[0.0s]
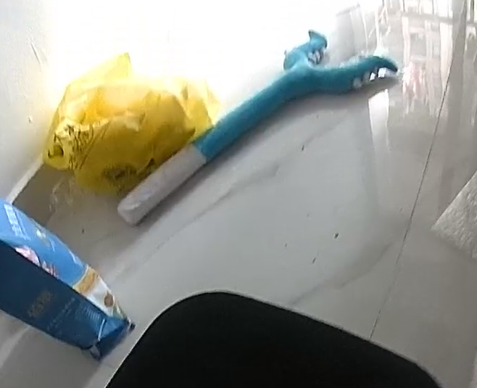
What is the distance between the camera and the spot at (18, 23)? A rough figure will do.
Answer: 77 centimeters
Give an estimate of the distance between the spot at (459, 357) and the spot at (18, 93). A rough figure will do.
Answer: 89 centimeters
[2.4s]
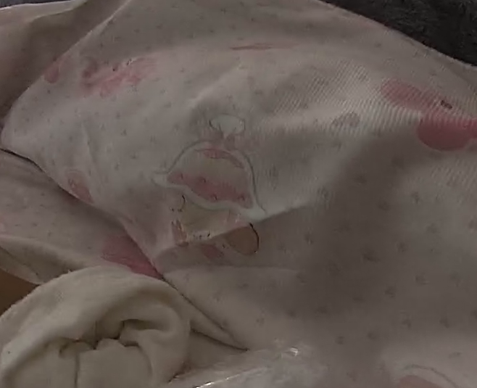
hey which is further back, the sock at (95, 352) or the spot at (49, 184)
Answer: the spot at (49, 184)
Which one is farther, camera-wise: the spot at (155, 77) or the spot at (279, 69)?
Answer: the spot at (155, 77)
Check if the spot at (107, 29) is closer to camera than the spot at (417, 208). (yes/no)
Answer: no
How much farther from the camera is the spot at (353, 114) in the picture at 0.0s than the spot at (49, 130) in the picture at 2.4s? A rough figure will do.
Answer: 58 centimeters
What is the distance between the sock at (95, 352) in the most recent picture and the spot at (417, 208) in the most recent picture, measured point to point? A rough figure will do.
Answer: 11 centimeters
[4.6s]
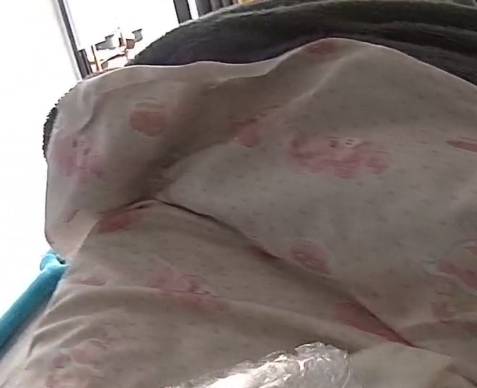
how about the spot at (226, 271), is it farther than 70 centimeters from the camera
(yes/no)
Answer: no
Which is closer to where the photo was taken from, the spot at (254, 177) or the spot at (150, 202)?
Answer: the spot at (254, 177)
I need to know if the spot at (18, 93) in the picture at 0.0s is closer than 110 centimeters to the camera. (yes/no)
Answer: yes
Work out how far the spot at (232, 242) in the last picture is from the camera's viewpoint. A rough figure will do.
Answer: 34 centimeters
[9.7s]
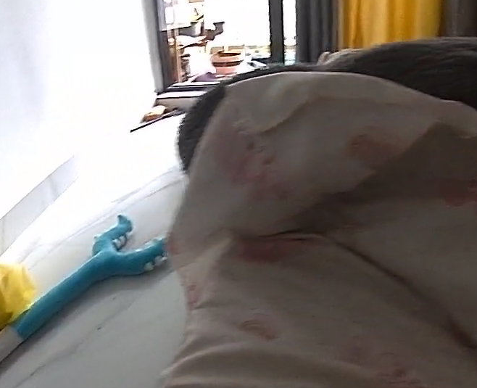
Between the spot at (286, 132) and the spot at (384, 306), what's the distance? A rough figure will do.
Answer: 13 centimeters
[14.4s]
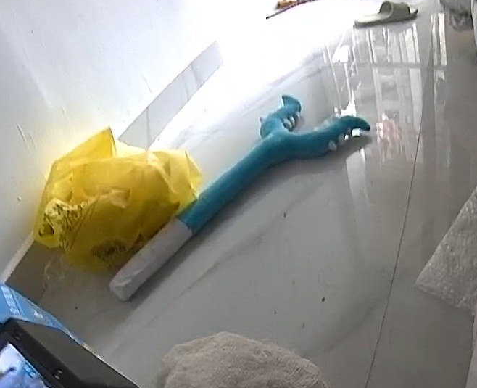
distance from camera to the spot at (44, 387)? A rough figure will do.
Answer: 14 centimeters
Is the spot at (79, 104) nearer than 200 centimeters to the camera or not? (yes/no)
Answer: yes
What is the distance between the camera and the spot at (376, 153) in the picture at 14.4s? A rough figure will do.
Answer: 91 centimeters
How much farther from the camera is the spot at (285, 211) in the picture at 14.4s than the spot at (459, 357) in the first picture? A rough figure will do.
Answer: 37 centimeters
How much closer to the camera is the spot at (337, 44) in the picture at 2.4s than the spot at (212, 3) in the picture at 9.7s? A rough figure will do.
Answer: 260 centimeters
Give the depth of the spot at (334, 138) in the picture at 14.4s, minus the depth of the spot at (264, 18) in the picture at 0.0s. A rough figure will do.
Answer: -34 centimeters
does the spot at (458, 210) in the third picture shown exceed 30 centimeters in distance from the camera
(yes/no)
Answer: no
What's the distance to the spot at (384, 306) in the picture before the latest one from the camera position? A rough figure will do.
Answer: 27 centimeters
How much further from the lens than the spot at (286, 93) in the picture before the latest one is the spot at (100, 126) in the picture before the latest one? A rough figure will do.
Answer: 152 centimeters
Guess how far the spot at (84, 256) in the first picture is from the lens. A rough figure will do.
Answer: 79 centimeters
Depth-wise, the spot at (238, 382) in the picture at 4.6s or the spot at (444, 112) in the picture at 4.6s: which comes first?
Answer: the spot at (238, 382) in the picture at 4.6s
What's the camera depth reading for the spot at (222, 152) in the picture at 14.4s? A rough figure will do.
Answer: 108 centimeters
